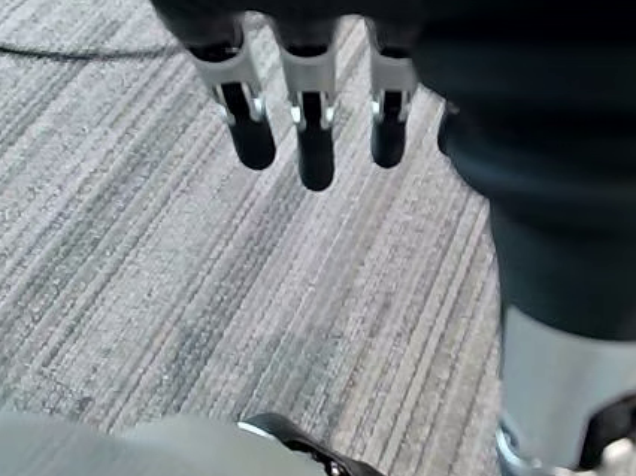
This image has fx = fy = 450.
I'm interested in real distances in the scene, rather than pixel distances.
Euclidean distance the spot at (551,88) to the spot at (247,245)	39.6 centimetres
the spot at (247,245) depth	42.9 centimetres
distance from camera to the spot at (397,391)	38.5 centimetres
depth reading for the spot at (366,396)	38.2 centimetres
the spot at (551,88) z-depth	4.4 centimetres
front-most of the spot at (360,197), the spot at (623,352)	The spot at (623,352)
